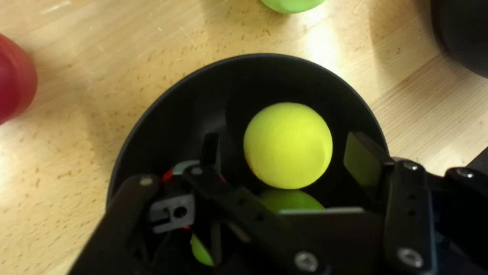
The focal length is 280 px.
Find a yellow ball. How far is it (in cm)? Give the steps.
Pixel: (288, 145)
Endpoints: (243, 145), (332, 145)
Size in pixels = 332 - 243 = 89 px
Real size ≈ 5.8 cm
Depth = focal length · real size / size in pixels = 280 · 5.8 / 89 = 18.2 cm
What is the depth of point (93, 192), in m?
0.188
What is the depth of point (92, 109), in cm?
18.4
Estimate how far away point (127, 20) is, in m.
0.185
